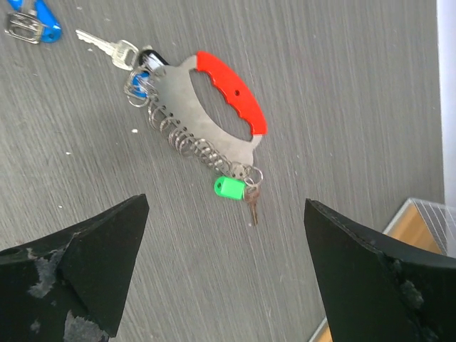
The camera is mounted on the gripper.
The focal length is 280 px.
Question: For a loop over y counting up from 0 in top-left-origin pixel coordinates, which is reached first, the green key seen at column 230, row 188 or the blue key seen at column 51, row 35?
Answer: the blue key

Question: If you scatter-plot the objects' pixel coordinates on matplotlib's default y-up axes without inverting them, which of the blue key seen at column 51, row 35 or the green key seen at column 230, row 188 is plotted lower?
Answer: the blue key

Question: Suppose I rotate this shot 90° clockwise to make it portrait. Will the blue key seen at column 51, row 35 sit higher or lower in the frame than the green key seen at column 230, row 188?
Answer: higher

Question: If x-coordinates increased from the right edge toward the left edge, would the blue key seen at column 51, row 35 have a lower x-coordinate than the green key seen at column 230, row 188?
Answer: no

